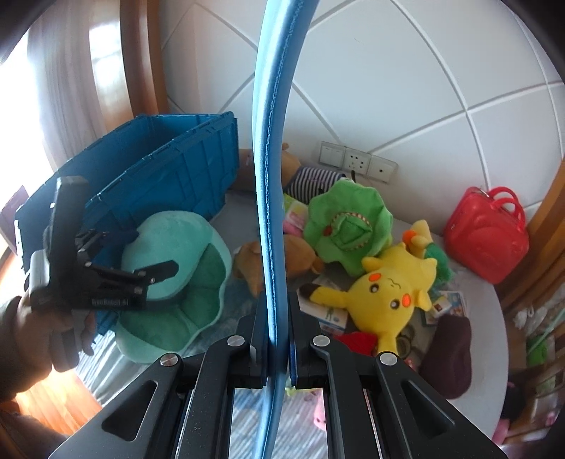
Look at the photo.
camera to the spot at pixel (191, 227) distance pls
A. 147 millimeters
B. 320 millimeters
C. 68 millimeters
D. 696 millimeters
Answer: B
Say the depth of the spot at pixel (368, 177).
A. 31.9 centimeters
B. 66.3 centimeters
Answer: B
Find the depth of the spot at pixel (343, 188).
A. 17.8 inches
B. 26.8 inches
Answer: A
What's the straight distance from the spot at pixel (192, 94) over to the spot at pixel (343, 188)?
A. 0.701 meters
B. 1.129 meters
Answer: A
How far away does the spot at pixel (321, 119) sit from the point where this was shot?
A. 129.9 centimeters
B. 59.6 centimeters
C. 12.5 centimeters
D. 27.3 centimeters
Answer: B
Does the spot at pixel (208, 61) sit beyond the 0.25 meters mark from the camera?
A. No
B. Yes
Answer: B
